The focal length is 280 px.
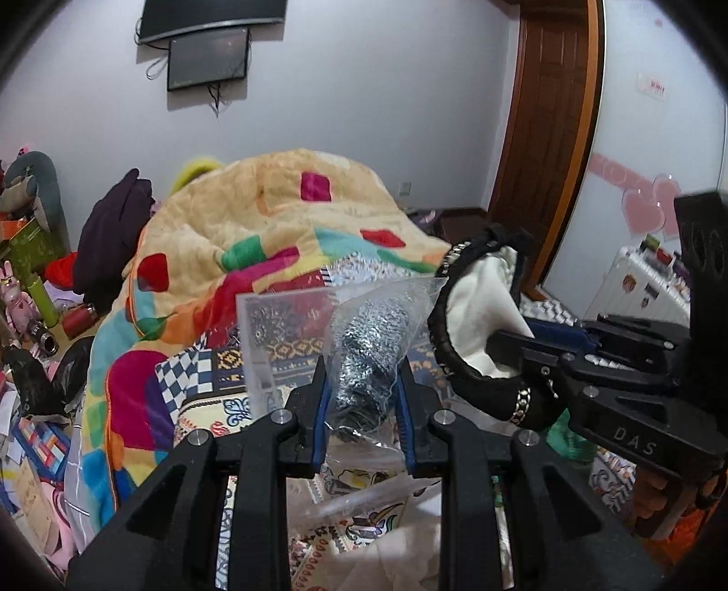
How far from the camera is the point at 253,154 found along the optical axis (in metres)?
1.266

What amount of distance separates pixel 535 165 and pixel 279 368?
7.195ft

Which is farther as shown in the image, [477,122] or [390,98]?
[477,122]

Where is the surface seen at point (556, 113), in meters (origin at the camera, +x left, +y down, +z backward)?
(-1.345, -1.264, -1.303)

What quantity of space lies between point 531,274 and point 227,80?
5.987ft

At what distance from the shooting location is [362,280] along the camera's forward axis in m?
0.358

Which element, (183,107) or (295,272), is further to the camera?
(183,107)

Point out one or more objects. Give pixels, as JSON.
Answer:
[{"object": "clear plastic box", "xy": [273, 328]}]

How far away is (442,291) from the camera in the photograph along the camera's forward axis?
0.149m

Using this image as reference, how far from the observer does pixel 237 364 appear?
0.237 meters

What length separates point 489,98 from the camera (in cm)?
161.4

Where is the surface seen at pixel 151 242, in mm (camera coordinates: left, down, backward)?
(497, -119, -505)

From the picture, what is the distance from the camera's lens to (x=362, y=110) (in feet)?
4.471

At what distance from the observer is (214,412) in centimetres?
19.0

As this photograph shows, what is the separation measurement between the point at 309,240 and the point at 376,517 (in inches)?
18.01

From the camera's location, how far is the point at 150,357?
33.0 cm

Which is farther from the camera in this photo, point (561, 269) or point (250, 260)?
point (561, 269)

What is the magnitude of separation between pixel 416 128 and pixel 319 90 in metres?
0.694
